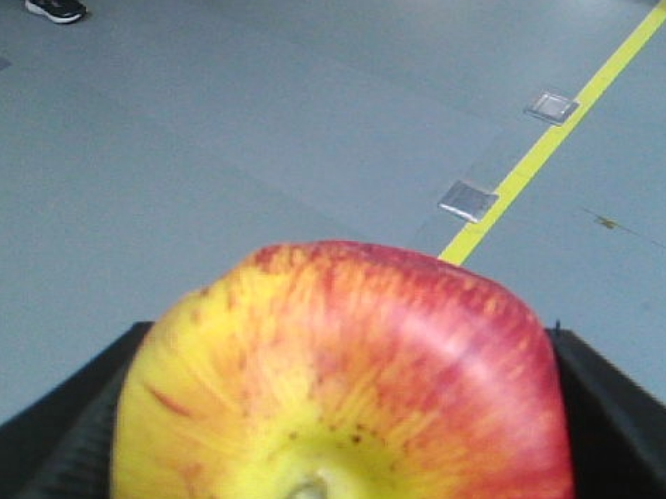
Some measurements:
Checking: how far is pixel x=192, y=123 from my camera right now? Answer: 202.9 centimetres
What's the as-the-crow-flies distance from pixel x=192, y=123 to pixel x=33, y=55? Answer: 71.8 centimetres
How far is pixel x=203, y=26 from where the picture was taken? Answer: 236.4 centimetres
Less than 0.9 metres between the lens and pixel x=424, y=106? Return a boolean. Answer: false
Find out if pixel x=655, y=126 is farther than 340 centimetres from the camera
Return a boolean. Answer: false
